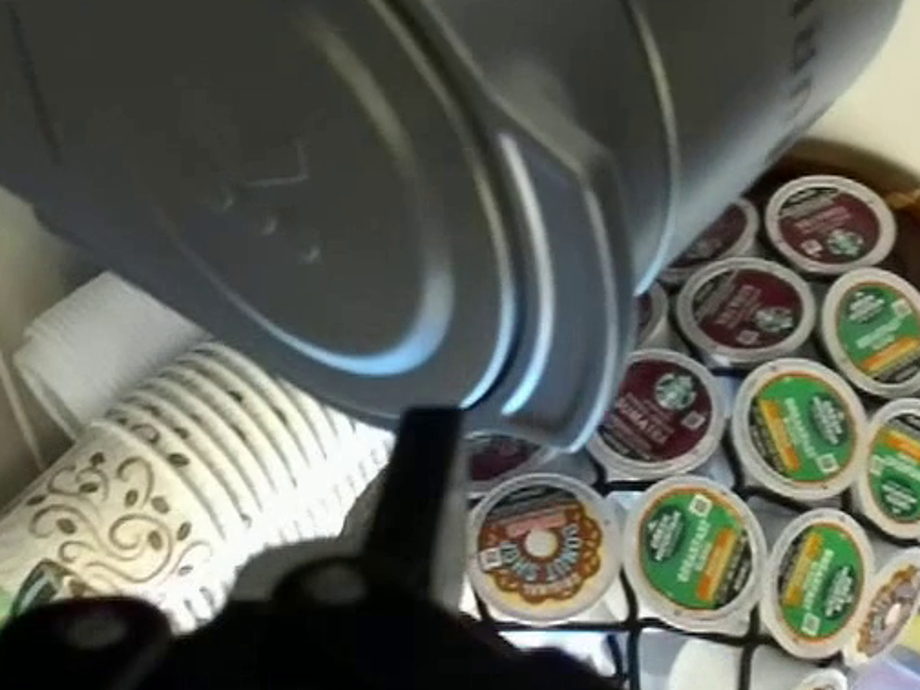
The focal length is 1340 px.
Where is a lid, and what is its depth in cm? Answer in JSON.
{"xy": [824, 214], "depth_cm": 52.8}
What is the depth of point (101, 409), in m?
0.619
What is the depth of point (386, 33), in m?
0.187
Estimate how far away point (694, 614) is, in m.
0.426
